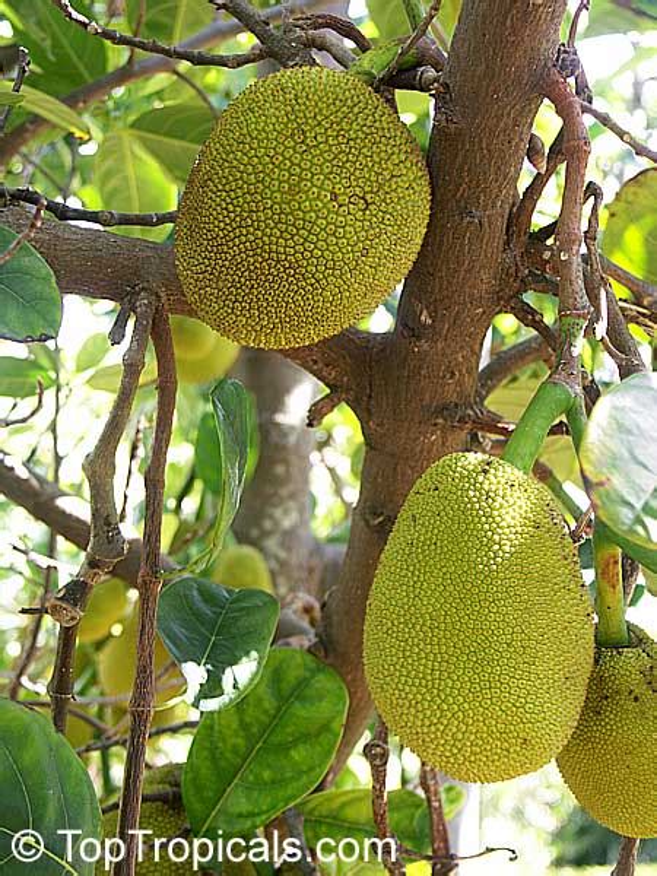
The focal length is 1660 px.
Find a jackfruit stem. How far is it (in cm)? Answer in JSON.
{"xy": [609, 593], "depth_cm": 176.7}
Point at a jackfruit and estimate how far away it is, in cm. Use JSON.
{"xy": [478, 622], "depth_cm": 161.5}
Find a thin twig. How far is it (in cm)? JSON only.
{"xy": [146, 592], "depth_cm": 172.3}
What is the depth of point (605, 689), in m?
1.747
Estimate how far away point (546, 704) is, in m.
1.625
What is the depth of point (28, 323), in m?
1.723
